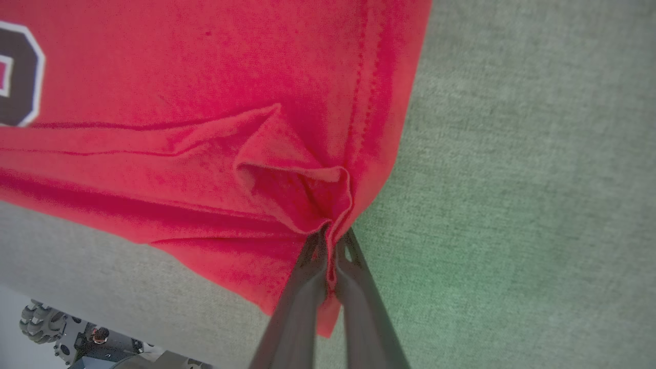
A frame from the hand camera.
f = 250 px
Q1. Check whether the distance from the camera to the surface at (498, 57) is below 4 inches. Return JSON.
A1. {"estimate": true}

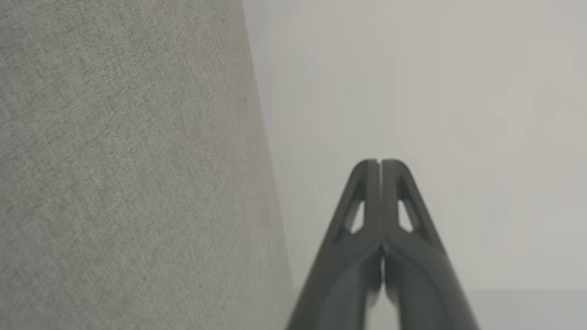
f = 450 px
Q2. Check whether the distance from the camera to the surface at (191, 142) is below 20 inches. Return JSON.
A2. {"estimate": true}

